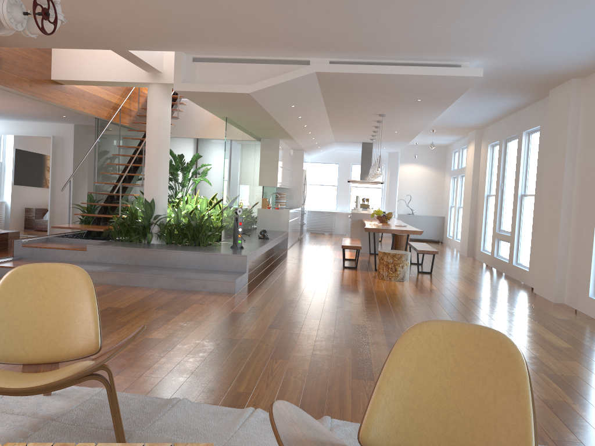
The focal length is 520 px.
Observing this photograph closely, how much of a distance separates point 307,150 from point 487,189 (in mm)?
4776

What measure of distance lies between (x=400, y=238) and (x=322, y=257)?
1.86m

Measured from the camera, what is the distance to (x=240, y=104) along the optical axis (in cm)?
661

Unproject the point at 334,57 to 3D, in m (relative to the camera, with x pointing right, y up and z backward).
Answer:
(0.42, 1.85, -5.74)

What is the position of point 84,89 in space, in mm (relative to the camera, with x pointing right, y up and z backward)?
(-3340, 2092, -8082)

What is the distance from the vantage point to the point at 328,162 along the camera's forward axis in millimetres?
15614

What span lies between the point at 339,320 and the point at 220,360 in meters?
1.62

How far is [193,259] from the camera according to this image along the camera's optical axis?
21.3 ft

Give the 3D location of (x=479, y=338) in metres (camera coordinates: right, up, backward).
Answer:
(0.64, -0.41, -1.81)

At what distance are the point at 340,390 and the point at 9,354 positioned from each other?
5.91 ft

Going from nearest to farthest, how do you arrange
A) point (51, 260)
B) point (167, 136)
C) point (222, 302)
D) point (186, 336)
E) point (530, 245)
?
point (186, 336) → point (222, 302) → point (51, 260) → point (167, 136) → point (530, 245)

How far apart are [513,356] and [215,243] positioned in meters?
6.17

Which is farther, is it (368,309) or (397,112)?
(397,112)

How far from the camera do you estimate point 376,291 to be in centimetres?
641

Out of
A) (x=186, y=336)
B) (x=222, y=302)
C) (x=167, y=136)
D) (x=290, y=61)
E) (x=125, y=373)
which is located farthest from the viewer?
(x=167, y=136)

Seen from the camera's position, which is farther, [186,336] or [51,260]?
[51,260]

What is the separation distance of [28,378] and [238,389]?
1.23 m

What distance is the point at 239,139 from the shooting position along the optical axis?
8.72m

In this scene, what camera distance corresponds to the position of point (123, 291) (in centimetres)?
566

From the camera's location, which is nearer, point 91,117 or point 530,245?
point 530,245

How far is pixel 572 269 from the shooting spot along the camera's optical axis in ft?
20.1

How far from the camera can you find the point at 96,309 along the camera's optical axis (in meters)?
2.63

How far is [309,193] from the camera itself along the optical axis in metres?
15.8
